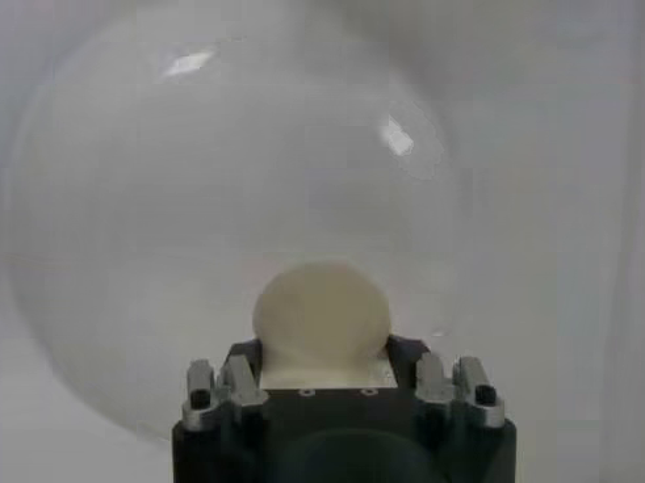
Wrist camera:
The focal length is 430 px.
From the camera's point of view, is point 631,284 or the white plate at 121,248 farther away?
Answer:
Point 631,284 is further away.
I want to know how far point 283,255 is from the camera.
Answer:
That's 32.2 cm.
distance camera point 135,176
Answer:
Close to 28.6 cm.
